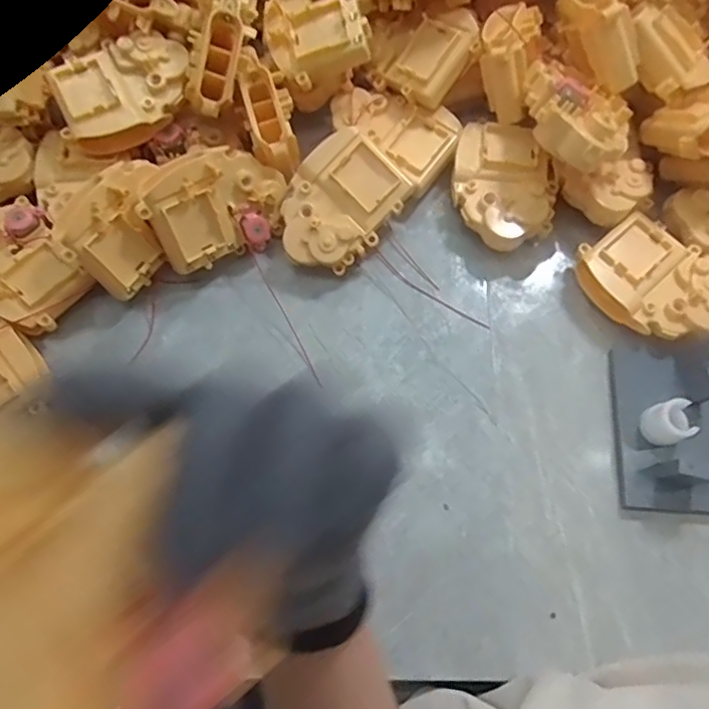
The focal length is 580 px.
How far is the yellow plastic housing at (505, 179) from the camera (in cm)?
43.3
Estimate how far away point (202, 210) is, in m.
0.393
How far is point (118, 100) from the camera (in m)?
0.407
